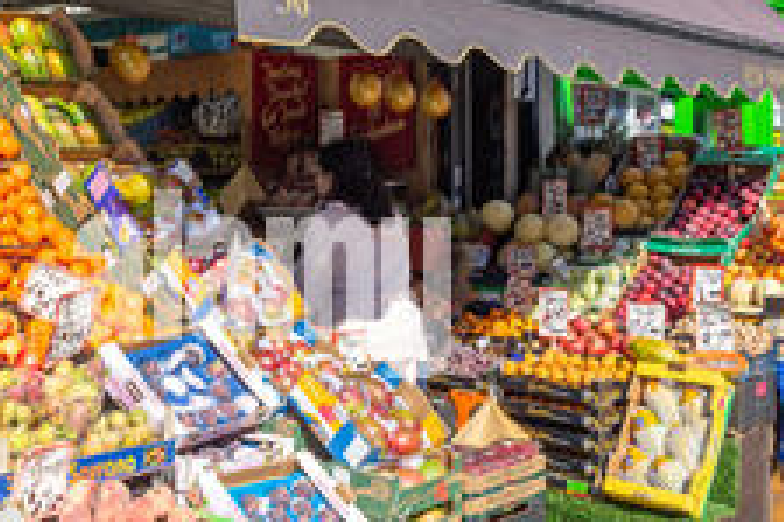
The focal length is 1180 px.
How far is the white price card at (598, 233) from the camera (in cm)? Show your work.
Edge pixels: (600, 205), (594, 255)
Real size ~ 35.5 cm
Apparent size = sqrt((600 - 594)**2 + (255 - 205)**2) = 50 px
Distance from the camera = focal length * real size / apparent size = 1180 * 35.5 / 50 = 837.8 cm
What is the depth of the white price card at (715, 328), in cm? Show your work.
Edge pixels: (715, 304), (715, 353)
Real size ~ 26.9 cm
Apparent size = 353 - 304 = 49 px
Distance from the camera = focal length * real size / apparent size = 1180 * 26.9 / 49 = 647.8 cm
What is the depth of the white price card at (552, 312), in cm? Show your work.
Edge pixels: (552, 287), (553, 337)
Real size ~ 30.3 cm
Apparent size = sqrt((553 - 552)**2 + (337 - 287)**2) = 50 px
Distance from the camera = focal length * real size / apparent size = 1180 * 30.3 / 50 = 715.1 cm
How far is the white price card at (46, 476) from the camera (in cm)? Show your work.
Edge pixels: (42, 447), (42, 518)
Real size ~ 22.1 cm
Apparent size = 518 - 447 = 71 px
Distance from the camera = focal length * real size / apparent size = 1180 * 22.1 / 71 = 367.3 cm
